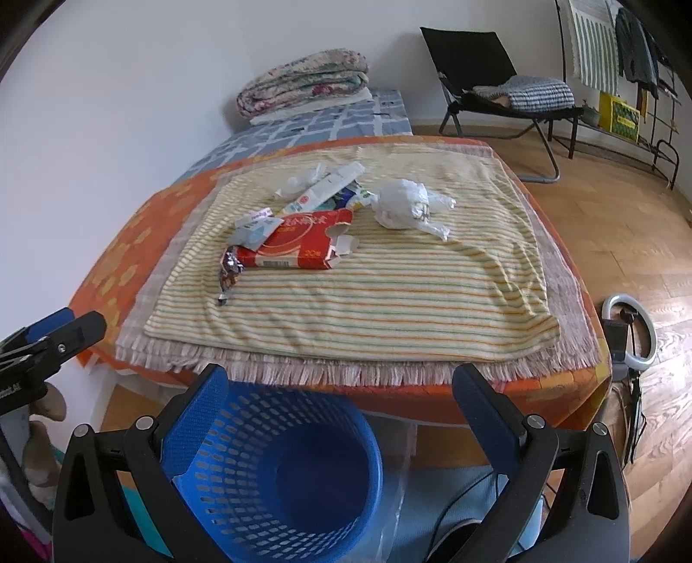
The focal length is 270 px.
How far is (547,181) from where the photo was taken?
2.853 ft

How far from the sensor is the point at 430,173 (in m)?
0.410

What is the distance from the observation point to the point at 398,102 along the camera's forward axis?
100.8cm

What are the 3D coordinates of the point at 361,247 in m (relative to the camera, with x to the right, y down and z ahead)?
(0.025, -0.049, 0.318)

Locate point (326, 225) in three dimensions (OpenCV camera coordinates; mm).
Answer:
(-17, -73, 311)

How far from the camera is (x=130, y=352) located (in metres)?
0.292

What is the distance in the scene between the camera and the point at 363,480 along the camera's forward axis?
367 millimetres

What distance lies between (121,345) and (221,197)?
14.06 inches

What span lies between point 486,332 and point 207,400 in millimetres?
229

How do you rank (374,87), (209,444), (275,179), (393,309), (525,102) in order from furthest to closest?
(374,87), (525,102), (275,179), (209,444), (393,309)

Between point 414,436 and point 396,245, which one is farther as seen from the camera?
point 414,436

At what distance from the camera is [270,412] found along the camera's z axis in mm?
364

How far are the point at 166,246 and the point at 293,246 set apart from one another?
1.129 ft

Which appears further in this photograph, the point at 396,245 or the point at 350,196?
the point at 350,196

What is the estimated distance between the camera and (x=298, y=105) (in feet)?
3.793

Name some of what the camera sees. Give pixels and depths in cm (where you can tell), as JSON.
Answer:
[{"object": "crumpled white bag", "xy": [407, 204], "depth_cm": 27.5}, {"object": "red flattened box", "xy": [299, 247], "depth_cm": 30.5}, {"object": "ring light", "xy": [629, 329]}, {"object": "pale blue wrapper", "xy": [255, 230], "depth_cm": 33.6}, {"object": "white paper sleeve", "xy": [325, 189], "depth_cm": 36.1}, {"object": "crumpled tissue", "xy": [301, 182], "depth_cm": 39.3}]

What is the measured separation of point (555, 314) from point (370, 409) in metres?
0.223

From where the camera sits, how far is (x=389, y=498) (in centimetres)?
34.6
